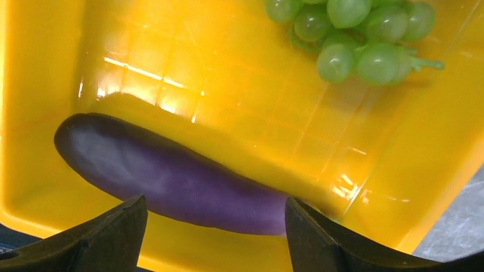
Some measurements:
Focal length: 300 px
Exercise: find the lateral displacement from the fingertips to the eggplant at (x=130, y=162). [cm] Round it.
Probably 5 cm to the left.

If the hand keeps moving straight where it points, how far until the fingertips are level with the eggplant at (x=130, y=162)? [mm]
Approx. 35 mm.

